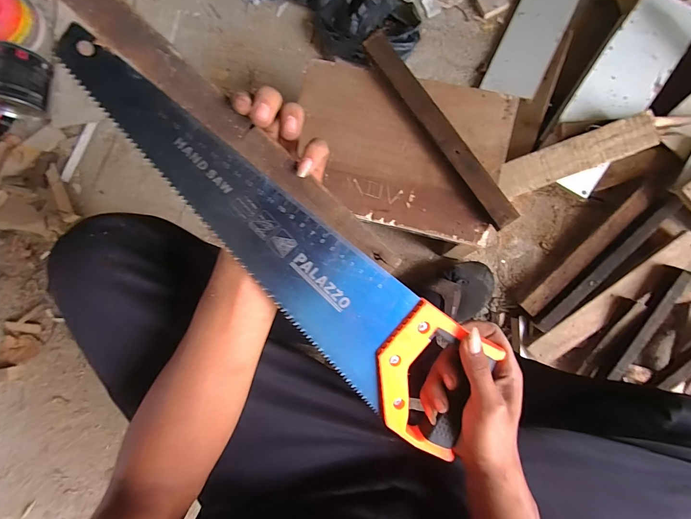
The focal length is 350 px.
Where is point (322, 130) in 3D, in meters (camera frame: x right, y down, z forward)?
(-0.034, -0.192, 0.511)

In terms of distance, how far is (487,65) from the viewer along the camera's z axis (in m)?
0.701

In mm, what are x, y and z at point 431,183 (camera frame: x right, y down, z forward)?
(124, -109, 491)

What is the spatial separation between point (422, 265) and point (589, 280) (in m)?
0.301

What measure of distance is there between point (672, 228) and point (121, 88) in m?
0.823

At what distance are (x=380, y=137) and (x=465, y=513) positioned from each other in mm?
467

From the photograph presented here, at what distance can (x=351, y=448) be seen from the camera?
391 mm

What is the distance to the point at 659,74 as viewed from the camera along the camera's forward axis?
1.974 ft

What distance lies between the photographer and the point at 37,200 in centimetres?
80.5

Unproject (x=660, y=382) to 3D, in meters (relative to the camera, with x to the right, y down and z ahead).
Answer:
(0.576, 0.224, 0.619)

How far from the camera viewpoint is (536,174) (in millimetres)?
621

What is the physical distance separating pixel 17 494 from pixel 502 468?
1067mm

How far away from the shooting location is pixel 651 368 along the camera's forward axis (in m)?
0.654

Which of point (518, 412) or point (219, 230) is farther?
point (518, 412)

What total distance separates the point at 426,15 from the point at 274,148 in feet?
2.298

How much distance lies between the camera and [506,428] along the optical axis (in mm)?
289

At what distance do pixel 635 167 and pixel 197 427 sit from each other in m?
0.785

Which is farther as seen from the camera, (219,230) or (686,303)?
(686,303)

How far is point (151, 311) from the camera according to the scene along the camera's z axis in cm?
33.3

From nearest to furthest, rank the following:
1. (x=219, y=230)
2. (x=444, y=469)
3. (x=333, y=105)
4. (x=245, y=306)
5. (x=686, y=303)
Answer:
1. (x=219, y=230)
2. (x=245, y=306)
3. (x=444, y=469)
4. (x=333, y=105)
5. (x=686, y=303)

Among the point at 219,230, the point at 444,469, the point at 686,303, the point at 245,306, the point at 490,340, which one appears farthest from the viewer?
the point at 686,303

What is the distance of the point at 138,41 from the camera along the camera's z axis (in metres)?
0.221

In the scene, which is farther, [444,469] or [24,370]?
[24,370]
